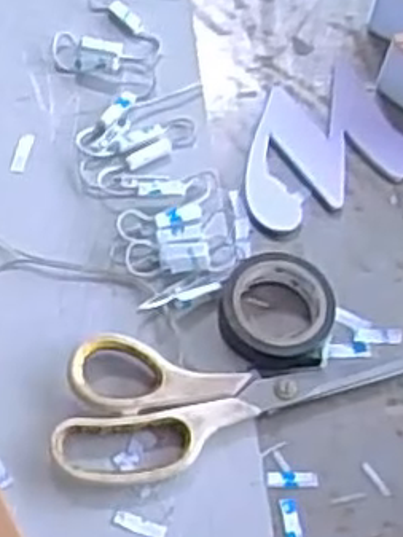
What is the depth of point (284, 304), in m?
0.50
